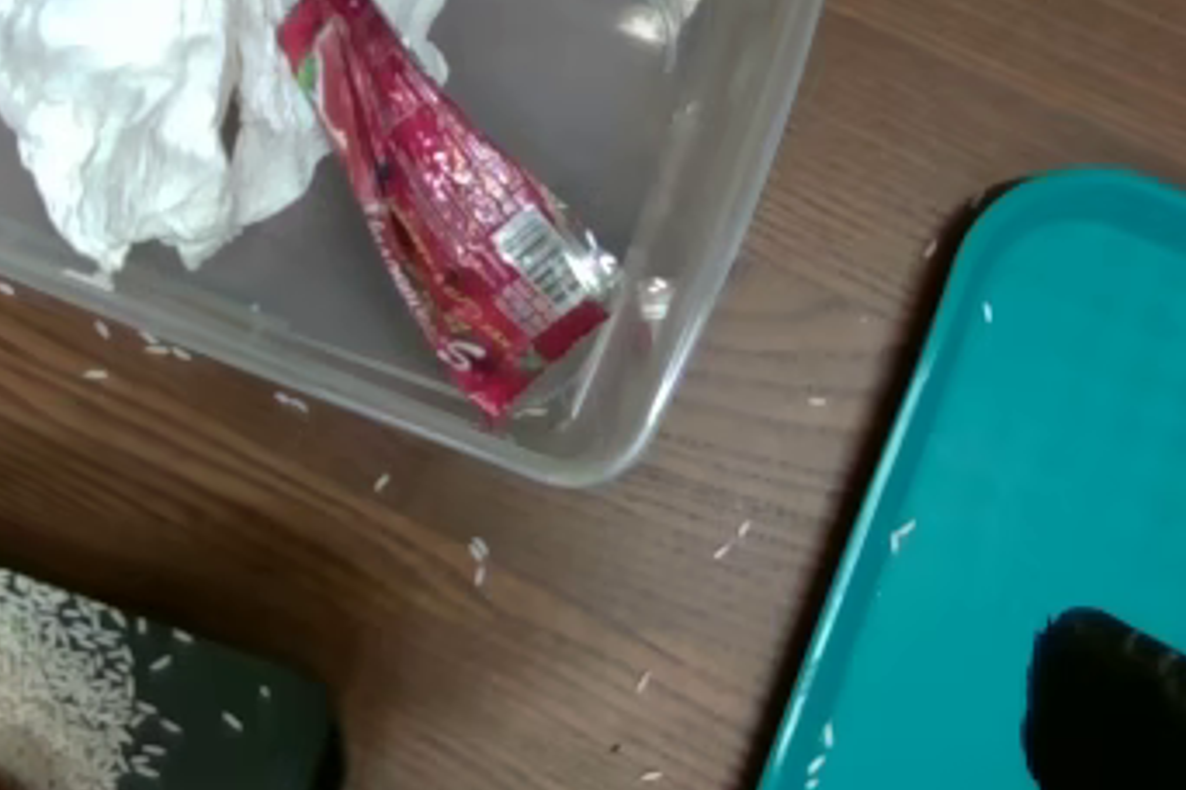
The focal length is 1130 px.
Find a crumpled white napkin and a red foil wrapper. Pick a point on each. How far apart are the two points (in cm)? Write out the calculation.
Crumpled white napkin: at (164, 12), depth ~ 34.9 cm
Red foil wrapper: at (438, 199), depth ~ 33.8 cm
Gap across the image ~ 10.4 cm
Depth gap = 34.9 - 33.8 = 1.1 cm
Distance = sqrt(gap across the image**2 + depth gap**2) = sqrt(10.4**2 + 1.1**2) = 10.5 cm
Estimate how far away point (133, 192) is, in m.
0.342
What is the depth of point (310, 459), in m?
0.355
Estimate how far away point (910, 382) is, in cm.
35.0
